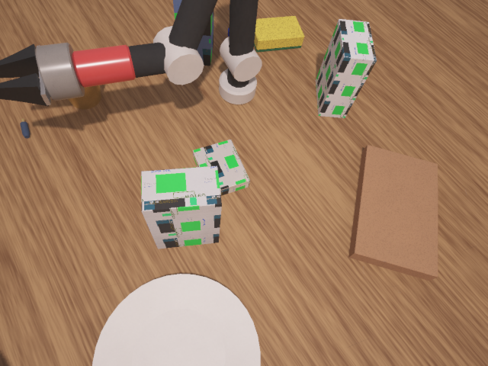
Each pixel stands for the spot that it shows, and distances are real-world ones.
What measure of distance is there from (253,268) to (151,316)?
17.1 cm

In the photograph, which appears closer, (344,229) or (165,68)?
(165,68)

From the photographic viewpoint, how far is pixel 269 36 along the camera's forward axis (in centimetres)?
77.5

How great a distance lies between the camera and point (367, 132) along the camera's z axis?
71.6 cm

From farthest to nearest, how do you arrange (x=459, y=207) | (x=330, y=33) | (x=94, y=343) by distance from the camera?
(x=330, y=33) > (x=459, y=207) > (x=94, y=343)

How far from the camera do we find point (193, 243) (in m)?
0.564

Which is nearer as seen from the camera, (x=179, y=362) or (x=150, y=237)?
(x=179, y=362)

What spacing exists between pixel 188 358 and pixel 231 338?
0.216ft

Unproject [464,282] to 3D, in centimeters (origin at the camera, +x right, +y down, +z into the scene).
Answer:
(37.4, 16.8, 58.5)

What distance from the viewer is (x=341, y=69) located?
1.997 feet

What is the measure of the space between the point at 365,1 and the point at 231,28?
534 mm

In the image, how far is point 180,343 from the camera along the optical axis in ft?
1.640

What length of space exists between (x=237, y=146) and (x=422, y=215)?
1.162ft

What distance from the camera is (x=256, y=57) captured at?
2.054 ft

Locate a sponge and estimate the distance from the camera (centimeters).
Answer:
[277, 33], 78.1 centimeters

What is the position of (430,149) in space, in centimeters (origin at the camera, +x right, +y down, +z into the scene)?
(38.3, -6.8, 71.0)

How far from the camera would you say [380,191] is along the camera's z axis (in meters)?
0.620

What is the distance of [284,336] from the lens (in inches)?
20.49
